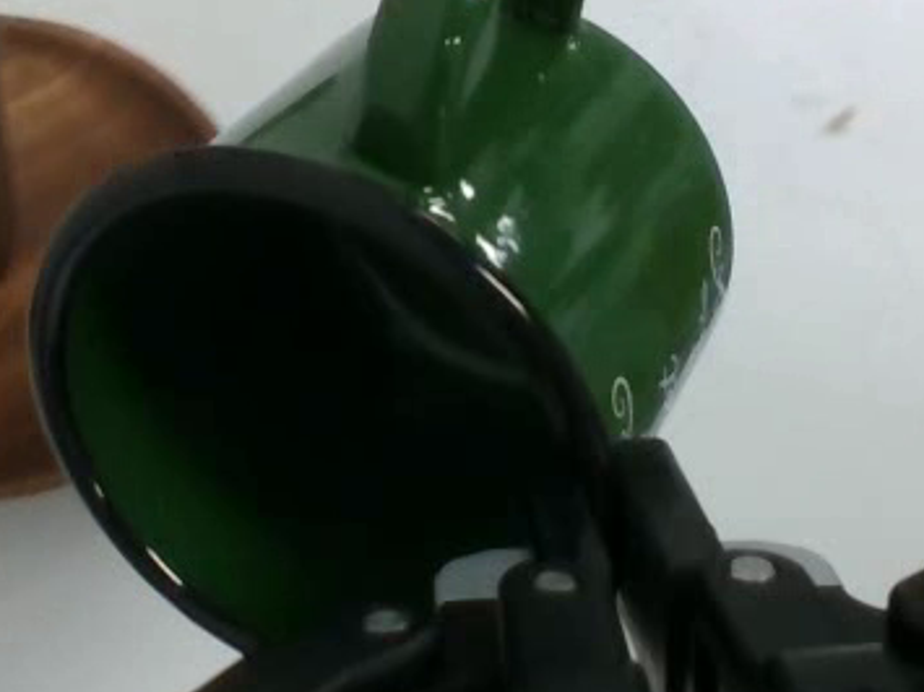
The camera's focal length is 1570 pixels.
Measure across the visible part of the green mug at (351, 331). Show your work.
Real size ≈ 10.5 cm
Opposite edges: (107, 532), (660, 78)
Size in pixels = √((660 − 107)² + (532 − 78)²) = 715 px
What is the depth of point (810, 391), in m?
0.441
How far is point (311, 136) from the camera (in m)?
0.191
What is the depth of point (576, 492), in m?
0.183
